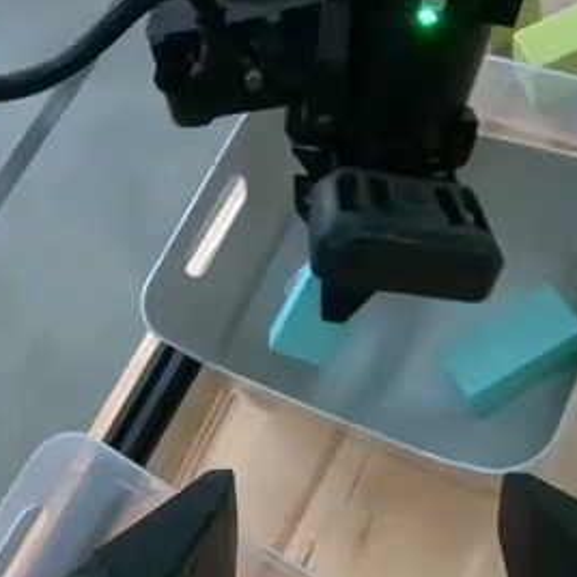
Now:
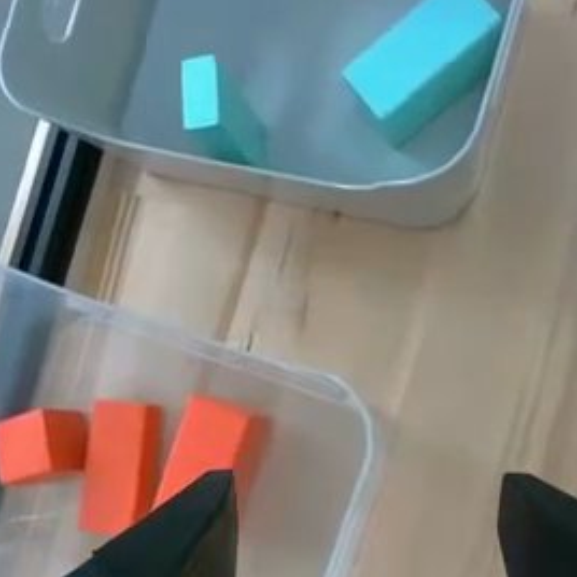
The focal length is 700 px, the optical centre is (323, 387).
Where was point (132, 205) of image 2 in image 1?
[222, 411]
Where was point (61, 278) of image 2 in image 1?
[145, 457]
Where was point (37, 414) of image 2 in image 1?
out of view
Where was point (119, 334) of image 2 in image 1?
hidden
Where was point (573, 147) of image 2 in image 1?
out of view
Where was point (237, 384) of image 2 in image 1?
out of view
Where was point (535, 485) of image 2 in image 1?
on the gripper
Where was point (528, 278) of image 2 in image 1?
out of view
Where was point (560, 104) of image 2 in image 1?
out of view
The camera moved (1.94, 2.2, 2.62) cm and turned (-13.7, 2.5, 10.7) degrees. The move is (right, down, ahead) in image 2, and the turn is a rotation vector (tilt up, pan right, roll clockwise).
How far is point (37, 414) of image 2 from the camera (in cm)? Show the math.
Same point in image 1: out of view, so can't triangulate
Depth ≈ 31.6 cm
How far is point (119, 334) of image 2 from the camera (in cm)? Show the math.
Same point in image 1: hidden, so can't triangulate
Depth ≈ 34.5 cm
